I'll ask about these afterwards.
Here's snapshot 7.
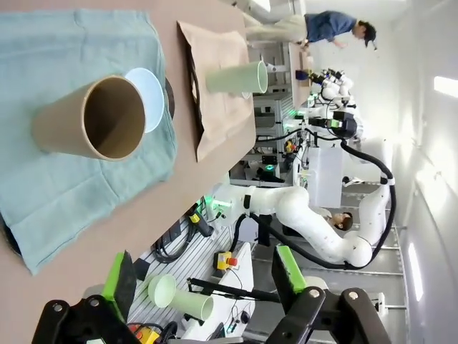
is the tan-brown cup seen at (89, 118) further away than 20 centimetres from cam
yes

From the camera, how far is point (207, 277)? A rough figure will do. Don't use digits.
one hundred twelve centimetres

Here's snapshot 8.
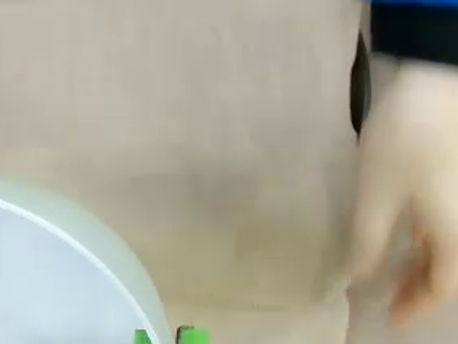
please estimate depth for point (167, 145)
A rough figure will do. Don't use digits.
thirty-eight centimetres

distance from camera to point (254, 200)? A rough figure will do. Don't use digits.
thirty-eight centimetres

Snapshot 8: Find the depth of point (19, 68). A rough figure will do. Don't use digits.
thirty-eight centimetres

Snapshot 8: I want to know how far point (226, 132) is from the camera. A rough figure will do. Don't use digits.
thirty-eight centimetres

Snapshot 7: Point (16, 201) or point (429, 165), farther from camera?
point (429, 165)

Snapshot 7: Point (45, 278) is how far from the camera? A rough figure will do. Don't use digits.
thirty-one centimetres

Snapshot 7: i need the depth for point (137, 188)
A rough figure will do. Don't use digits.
forty-seven centimetres

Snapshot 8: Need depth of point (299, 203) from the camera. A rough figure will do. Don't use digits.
thirty-seven centimetres

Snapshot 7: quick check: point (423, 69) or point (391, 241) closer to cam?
point (423, 69)

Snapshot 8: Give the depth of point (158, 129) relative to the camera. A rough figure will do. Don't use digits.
thirty-eight centimetres

